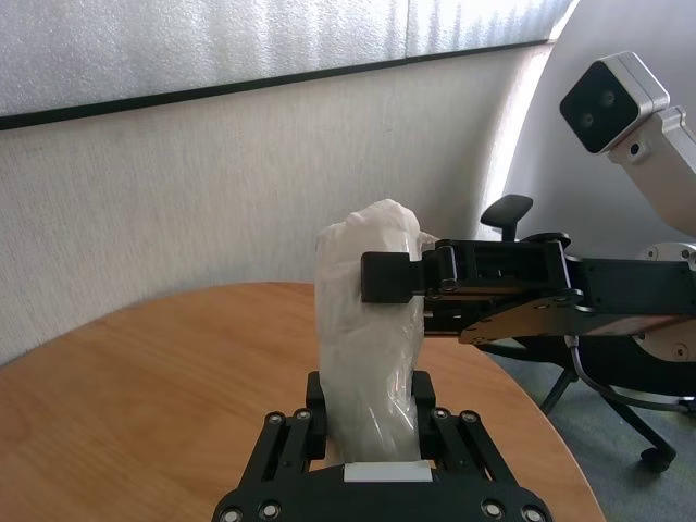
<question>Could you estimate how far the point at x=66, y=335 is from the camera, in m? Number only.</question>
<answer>0.498</answer>
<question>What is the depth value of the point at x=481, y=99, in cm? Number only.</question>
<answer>107.2</answer>
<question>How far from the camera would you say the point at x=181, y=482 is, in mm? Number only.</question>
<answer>344</answer>
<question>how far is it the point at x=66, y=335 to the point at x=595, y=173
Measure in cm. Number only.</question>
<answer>122.5</answer>
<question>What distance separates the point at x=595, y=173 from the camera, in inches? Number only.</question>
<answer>44.4</answer>
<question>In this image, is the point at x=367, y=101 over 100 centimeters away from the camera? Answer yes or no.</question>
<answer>No</answer>
